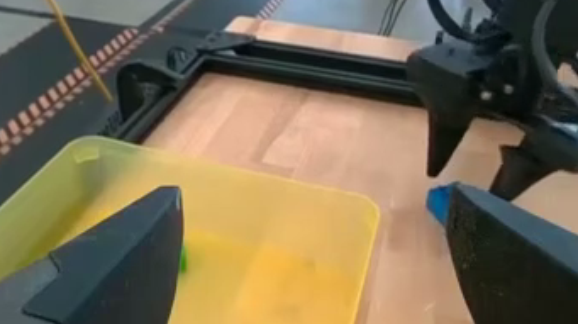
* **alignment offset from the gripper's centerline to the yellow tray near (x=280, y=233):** right by 0.2 centimetres and down by 17.4 centimetres
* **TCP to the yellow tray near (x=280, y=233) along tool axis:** 28.0 centimetres
